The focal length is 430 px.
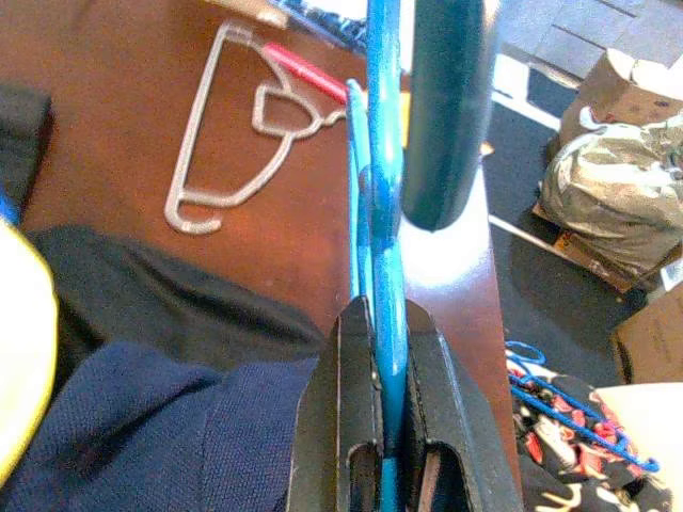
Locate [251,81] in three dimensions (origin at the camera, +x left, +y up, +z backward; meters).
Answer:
(0.093, 0.178, -0.456)

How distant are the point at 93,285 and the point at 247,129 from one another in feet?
0.701

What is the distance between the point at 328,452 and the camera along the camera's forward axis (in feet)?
0.208

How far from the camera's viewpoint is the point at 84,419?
0.148m

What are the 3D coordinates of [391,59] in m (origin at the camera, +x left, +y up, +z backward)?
(-0.010, 0.036, -0.081)

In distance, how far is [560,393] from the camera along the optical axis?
0.505 metres

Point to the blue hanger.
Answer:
[382,160]

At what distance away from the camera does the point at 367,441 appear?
2.49 inches

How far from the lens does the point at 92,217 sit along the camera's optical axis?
0.278m

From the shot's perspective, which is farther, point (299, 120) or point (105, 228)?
point (299, 120)

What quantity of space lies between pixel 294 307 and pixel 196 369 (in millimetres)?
87

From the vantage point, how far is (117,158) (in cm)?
32.1

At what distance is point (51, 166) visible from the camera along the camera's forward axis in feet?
0.972

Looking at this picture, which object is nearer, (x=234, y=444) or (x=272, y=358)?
(x=234, y=444)

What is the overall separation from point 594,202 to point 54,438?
157.6cm

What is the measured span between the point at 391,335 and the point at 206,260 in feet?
0.749

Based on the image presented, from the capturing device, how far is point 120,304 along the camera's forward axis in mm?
229

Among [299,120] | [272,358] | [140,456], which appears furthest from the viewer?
[299,120]
